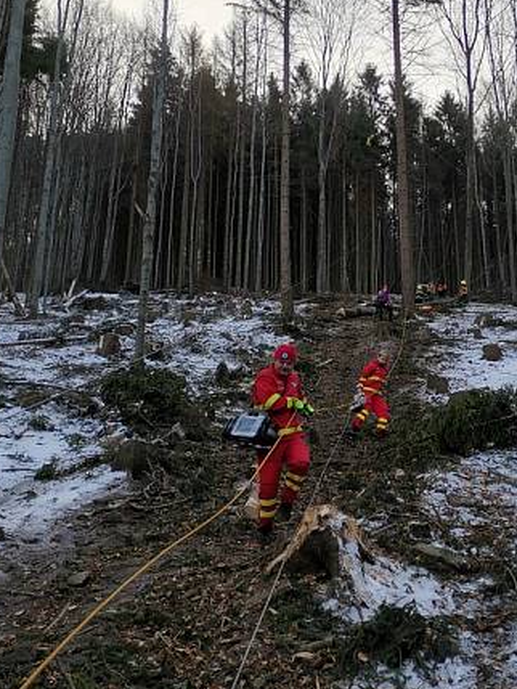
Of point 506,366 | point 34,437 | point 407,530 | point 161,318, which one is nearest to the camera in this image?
point 407,530

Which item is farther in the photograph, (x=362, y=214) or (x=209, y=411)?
(x=362, y=214)

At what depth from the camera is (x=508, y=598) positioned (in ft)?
15.1

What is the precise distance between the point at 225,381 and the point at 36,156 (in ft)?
72.7

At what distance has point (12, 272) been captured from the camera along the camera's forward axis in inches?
1173

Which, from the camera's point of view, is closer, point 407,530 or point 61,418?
point 407,530

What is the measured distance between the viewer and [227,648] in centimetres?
433

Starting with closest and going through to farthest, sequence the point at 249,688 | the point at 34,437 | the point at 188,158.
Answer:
the point at 249,688
the point at 34,437
the point at 188,158

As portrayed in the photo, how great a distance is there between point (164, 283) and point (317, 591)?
116 feet

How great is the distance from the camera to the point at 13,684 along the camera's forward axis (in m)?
3.90

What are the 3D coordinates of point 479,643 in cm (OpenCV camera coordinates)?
(161, 218, 410)

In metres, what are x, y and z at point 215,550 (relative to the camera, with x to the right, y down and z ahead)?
(-0.43, 2.10, 6.11)

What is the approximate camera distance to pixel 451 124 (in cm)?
3933

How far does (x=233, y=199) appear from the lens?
124 feet

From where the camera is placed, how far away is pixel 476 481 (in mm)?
7133

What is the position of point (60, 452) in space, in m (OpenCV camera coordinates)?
(-2.69, 1.52, 8.68)

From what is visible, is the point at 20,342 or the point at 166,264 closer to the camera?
the point at 20,342

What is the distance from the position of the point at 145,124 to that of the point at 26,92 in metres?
11.8

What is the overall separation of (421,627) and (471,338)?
13537 mm

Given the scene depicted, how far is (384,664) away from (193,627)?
1552 mm

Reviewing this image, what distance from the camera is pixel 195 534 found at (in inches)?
248

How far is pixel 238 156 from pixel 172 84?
461cm

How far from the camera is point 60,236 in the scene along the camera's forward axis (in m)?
33.8
